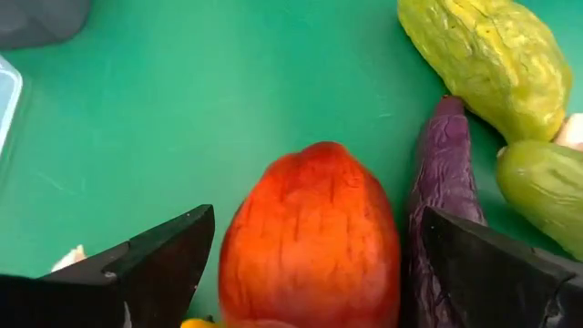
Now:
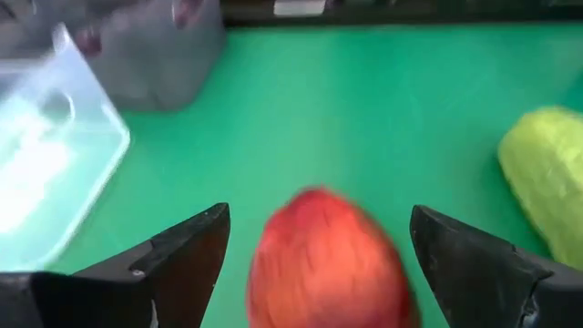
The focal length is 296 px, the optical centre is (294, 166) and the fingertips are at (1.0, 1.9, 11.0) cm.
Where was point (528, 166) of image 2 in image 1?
[421, 9]
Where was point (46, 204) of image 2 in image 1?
out of view
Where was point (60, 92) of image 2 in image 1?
out of view
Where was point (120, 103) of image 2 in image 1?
out of view
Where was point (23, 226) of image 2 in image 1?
out of view
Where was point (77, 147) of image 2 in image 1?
out of view
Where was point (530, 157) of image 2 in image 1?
[419, 4]
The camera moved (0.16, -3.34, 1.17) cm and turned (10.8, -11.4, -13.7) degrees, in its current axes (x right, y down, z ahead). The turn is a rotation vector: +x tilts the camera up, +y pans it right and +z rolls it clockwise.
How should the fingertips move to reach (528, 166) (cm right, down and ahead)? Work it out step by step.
Match in image 1: (421, 9)
Lens distortion: small
With the camera's turn undone = (421, 9) rotated by (-10.8, 11.4, 13.7) degrees = (516, 102)
Parallax in y = 102 - 166 = -64 px
Pixels from centre = 102 - 166 = -64 px
Depth = (focal length * move down - pixels from centre * move ahead) / parallax = (296 * (-3.34) - (-64) * 1.17) / (-64) = (-988.64 - (-74.88)) / (-64) = -913.76 / (-64) = 14.3 cm
Right of the camera ≈ 11.5 cm
Down from the camera ≈ 0.0 cm
Offset = (right, down, depth) - fingertips = (11.5, 0.0, 14.3) - (1.0, 1.9, 11.0) = (10.5, -1.9, 3.3) cm
Would closing now pinch that exact spot? no
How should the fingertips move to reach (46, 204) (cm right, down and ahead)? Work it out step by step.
Match in image 1: out of view, so can't triangulate
Estimated depth ≈ 16.7 cm
Right of the camera ≈ -14.2 cm
Down from the camera ≈ 2.2 cm
Offset = (right, down, depth) - fingertips = (-14.2, 2.2, 16.7) - (1.0, 1.9, 11.0) = (-15.2, 0.3, 5.7) cm
Would closing now pinch that exact spot? no
